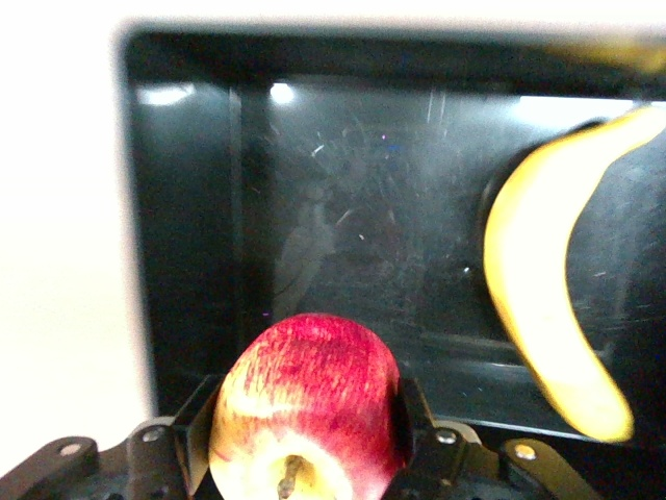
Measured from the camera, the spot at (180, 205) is 20.5 cm away.
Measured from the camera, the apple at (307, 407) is 12.1 cm away.
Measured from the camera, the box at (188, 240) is 21.6 cm away.
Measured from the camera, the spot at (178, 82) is 19.0 cm away.
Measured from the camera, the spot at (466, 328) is 26.4 cm away.
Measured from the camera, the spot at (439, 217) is 24.6 cm away.
